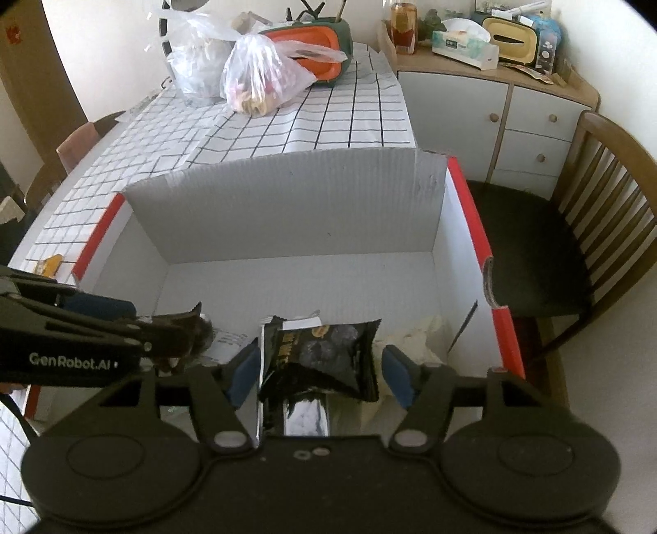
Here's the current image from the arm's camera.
Give the depth of the spot at column 434, row 113 relative to the camera. Give it in mm.

624 mm

I need to know which of the spot at column 447, row 84 and the spot at column 170, row 212 is farther from the camera.

the spot at column 447, row 84

How far away does the spot at column 322, row 56 sit from the point where this was shot? Give it in mm.

436 mm

Ranking the spot at column 168, row 105 and the spot at column 325, row 139 by distance from the camera, which comes out farther?

the spot at column 168, row 105

What's the depth to the spot at column 219, row 146? Give it in mm.

436 mm

